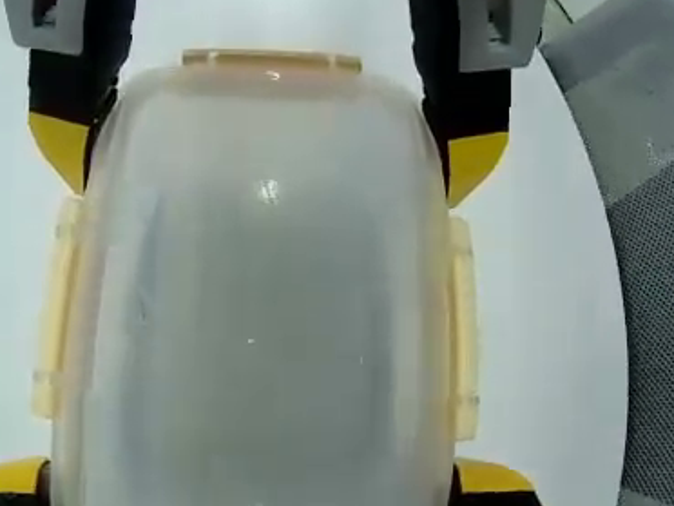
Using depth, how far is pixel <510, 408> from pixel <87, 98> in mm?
211
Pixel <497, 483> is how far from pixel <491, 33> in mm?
114
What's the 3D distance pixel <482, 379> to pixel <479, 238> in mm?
69
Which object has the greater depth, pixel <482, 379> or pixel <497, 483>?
pixel <482, 379>
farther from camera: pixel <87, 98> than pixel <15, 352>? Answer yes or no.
No.
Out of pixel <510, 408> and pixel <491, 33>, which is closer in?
pixel <491, 33>
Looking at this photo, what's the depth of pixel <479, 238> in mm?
188
